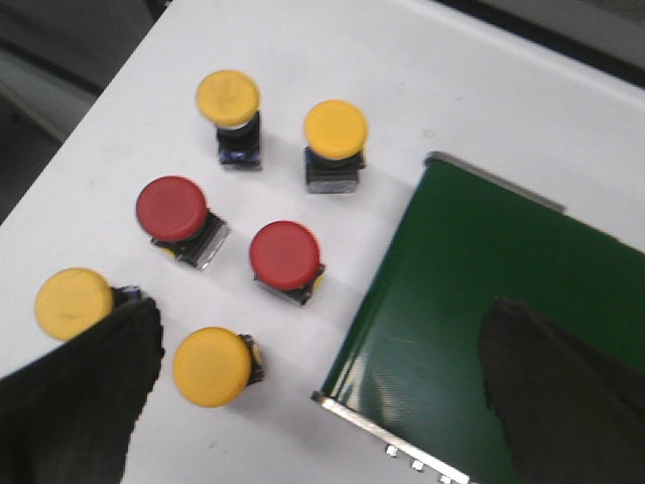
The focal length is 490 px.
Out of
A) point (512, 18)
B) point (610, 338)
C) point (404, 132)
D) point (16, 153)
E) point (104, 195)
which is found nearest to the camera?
point (610, 338)

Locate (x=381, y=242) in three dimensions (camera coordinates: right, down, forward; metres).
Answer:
(0.040, 0.016, 0.342)

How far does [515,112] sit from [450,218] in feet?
0.49

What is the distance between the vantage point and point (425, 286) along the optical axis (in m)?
0.27

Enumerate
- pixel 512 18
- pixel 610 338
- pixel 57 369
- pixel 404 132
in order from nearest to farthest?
pixel 57 369
pixel 610 338
pixel 404 132
pixel 512 18

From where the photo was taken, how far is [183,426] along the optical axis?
11.98 inches

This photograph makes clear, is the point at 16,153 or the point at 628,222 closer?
the point at 628,222

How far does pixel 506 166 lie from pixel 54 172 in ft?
1.06

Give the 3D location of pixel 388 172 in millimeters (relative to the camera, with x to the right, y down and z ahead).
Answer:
(47, -34, 359)

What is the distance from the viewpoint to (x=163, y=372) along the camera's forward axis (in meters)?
0.31

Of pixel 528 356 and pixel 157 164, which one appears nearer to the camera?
pixel 528 356

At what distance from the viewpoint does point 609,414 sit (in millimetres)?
68

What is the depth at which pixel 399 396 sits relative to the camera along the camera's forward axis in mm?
249

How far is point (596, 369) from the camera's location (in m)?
0.07

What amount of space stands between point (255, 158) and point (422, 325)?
158 millimetres

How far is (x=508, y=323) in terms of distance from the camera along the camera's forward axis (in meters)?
0.10

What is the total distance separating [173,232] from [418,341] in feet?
0.46

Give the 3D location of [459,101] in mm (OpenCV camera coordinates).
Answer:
(104, -91, 381)

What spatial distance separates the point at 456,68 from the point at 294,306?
22.4 cm

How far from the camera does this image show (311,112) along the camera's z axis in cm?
29.1

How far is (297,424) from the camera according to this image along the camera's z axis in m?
0.31

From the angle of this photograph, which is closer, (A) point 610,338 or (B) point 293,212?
(A) point 610,338
